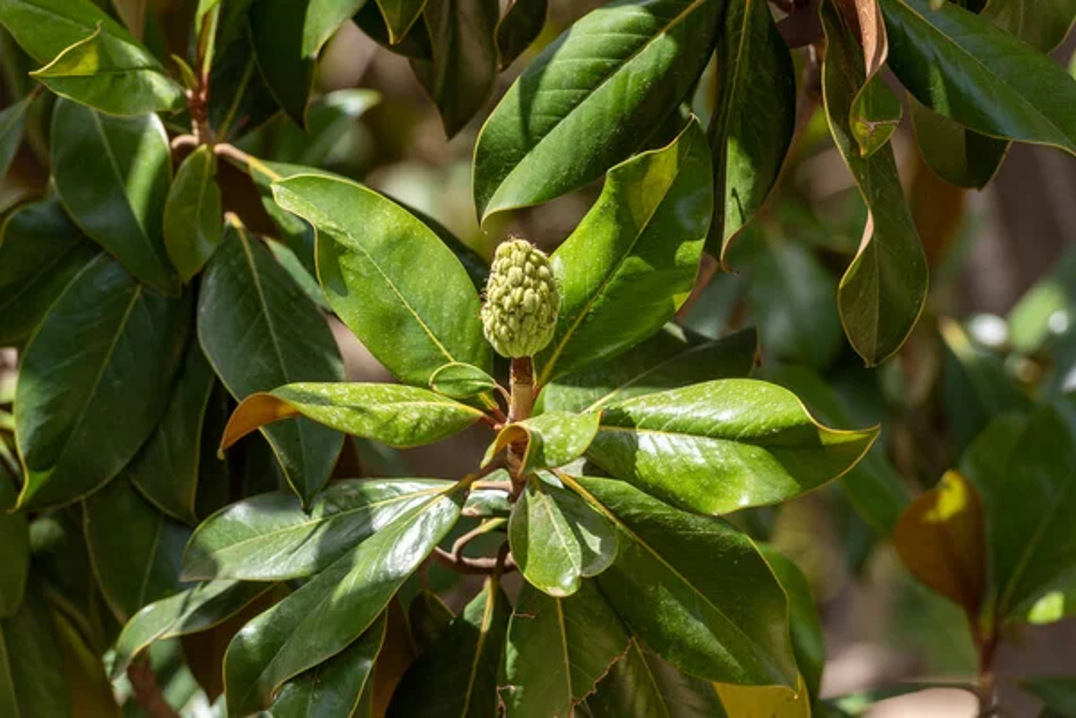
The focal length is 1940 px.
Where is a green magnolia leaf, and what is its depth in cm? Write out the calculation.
Position in the image: (723, 444)
Edge pixels: (590, 444), (867, 447)
Size in pixels = √((867 - 590)² + (447 - 444)²) = 277 px
True size ≈ 13.5 cm
Distance = focal length · true size / size in pixels = 1940 · 13.5 / 277 = 94.5 cm
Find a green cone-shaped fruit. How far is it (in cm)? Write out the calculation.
Position in the image: (520, 300)
Edge pixels: (519, 356), (522, 239)
Size in pixels = √((522 - 519)² + (356 - 239)²) = 117 px
True size ≈ 5.8 cm
Distance = focal length · true size / size in pixels = 1940 · 5.8 / 117 = 96.2 cm
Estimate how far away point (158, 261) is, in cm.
117.5
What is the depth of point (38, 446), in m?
1.139
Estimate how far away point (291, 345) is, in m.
1.129
